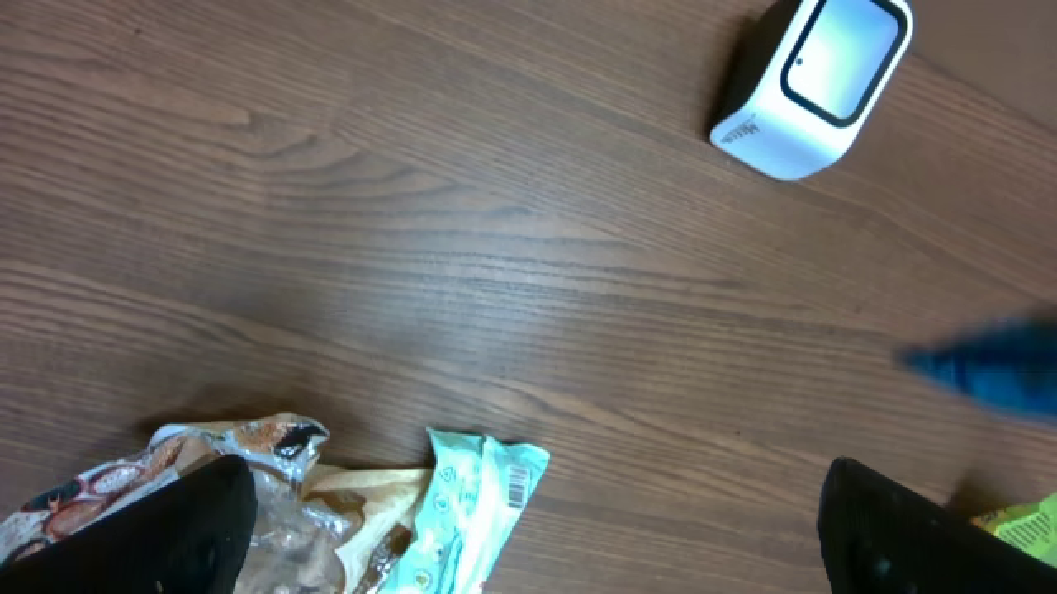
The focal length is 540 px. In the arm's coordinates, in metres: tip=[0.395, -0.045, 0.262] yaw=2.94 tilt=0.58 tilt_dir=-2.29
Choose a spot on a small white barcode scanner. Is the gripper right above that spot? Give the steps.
Small white barcode scanner: pixel (823, 48)
Spot straight below the gripper: (402, 362)
Error right in the image ≈ 0.268 m
Error up in the image ≈ 0.217 m
Image right, in the arm's axes = (cos(yaw), sin(yaw)) = (cos(2.94), sin(2.94)) = (-0.980, 0.200)
Image up, in the arm's axes = (-sin(yaw), cos(yaw)) = (-0.200, -0.980)
Move = error right * image right + error up * image up = 0.268 * (-0.980, 0.200) + 0.217 * (-0.200, -0.980) = (-0.306, -0.159) m
Goal = tip + move = (0.395, -0.045) + (-0.306, -0.159) = (0.089, -0.204) m
Length of the move = sqrt((-0.306)^2 + (-0.159)^2) = 0.345 m
Lined up (within 0.02 m)? 0.345 >= 0.02, so no
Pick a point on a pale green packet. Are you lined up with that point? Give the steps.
Pale green packet: pixel (486, 472)
Spot straight below the gripper: (402, 362)
Error right in the image ≈ 0.048 m
Error up in the image ≈ -0.064 m
Image right, in the arm's axes = (cos(yaw), sin(yaw)) = (cos(2.94), sin(2.94)) = (-0.980, 0.200)
Image up, in the arm's axes = (-sin(yaw), cos(yaw)) = (-0.200, -0.980)
Move = error right * image right + error up * image up = 0.048 * (-0.980, 0.200) + (-0.064) * (-0.200, -0.980) = (-0.034, 0.072) m
Goal = tip + move = (0.395, -0.045) + (-0.034, 0.072) = (0.361, 0.027) m
Length of the move = sqrt((-0.034)^2 + 0.072^2) = 0.080 m
Lined up (within 0.02 m)? 0.080 >= 0.02, so no
